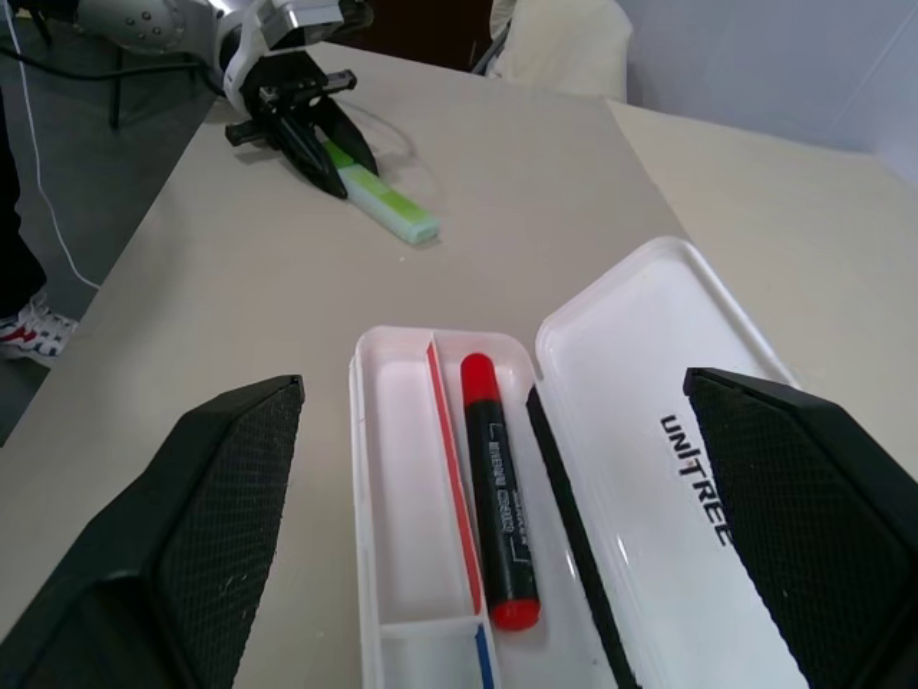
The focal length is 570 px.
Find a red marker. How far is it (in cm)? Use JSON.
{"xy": [508, 573], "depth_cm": 19.5}
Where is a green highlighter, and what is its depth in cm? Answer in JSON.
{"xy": [370, 194], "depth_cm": 36.5}
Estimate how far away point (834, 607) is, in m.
0.065
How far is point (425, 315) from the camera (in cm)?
31.8
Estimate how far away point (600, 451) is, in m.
0.236
